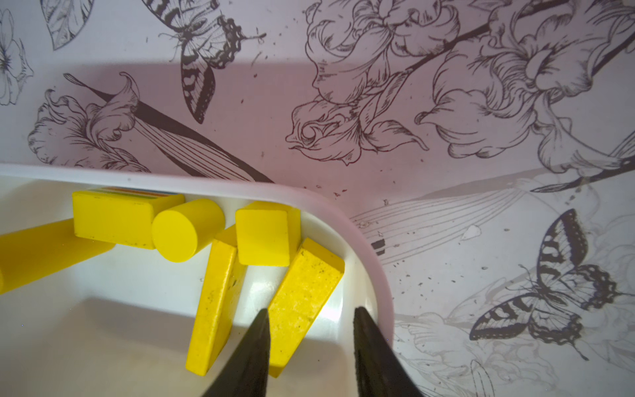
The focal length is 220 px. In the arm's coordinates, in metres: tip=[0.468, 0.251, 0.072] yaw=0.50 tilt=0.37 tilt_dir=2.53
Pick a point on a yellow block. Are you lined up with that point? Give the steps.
Yellow block: at (316, 269)
Spot straight below the gripper: (323, 276)
Error right in the image ≈ -0.005 m
Error up in the image ≈ 0.004 m
Image right, in the arm's axes = (cos(yaw), sin(yaw)) = (cos(0.50), sin(0.50)) = (0.878, 0.479)
Image up, in the arm's axes = (-sin(yaw), cos(yaw)) = (-0.479, 0.878)
Move = error right × image right + error up × image up = -0.005 × (0.878, 0.479) + 0.004 × (-0.479, 0.878) = (-0.006, 0.001) m
New position = tip + move = (0.468, 0.251) + (-0.006, 0.001) = (0.462, 0.252) m
Length of the move = √((-0.006)² + 0.001²) = 0.006 m
Lined up (within 0.02 m)? 0.006 < 0.02, so yes
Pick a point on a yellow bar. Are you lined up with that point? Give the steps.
Yellow bar: at (226, 270)
Spot straight below the gripper: (323, 276)
Error right in the image ≈ -0.056 m
Error up in the image ≈ 0.003 m
Image right, in the arm's axes = (cos(yaw), sin(yaw)) = (cos(0.50), sin(0.50)) = (0.878, 0.479)
Image up, in the arm's axes = (-sin(yaw), cos(yaw)) = (-0.479, 0.878)
Move = error right × image right + error up × image up = -0.056 × (0.878, 0.479) + 0.003 × (-0.479, 0.878) = (-0.051, -0.024) m
New position = tip + move = (0.468, 0.251) + (-0.051, -0.024) = (0.417, 0.227) m
Length of the move = √((-0.051)² + (-0.024)²) = 0.056 m
Lined up (within 0.02 m)? 0.056 ≥ 0.02, so no
